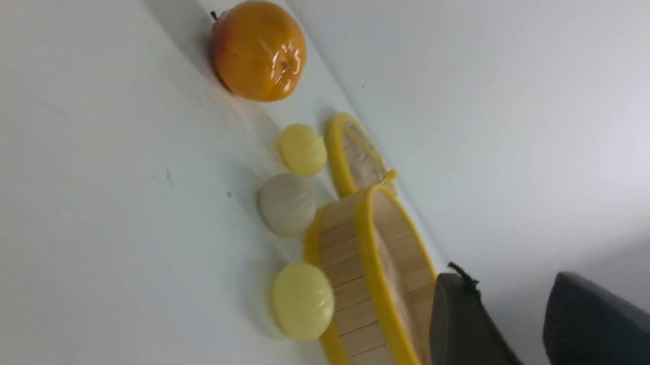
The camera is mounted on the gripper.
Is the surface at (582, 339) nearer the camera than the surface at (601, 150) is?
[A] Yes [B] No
A
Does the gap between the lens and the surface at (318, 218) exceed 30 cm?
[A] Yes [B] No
A
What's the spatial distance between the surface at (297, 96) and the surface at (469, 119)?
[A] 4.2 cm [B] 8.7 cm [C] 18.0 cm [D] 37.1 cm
D
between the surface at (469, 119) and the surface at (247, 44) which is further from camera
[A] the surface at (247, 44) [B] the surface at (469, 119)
B
